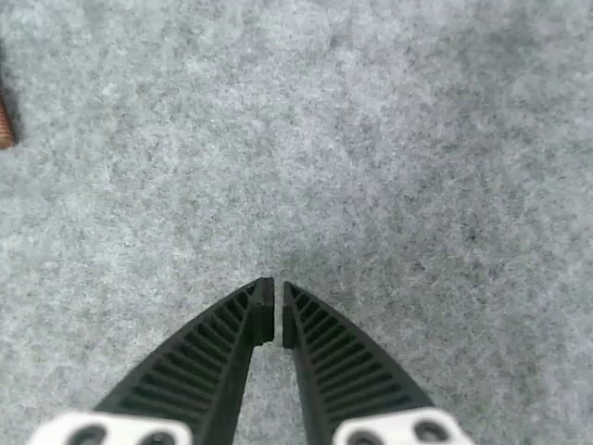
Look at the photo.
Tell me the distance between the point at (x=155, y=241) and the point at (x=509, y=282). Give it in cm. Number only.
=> 11.8
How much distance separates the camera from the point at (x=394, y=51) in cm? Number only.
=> 14.6
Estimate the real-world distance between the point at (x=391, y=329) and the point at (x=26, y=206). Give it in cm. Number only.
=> 13.2
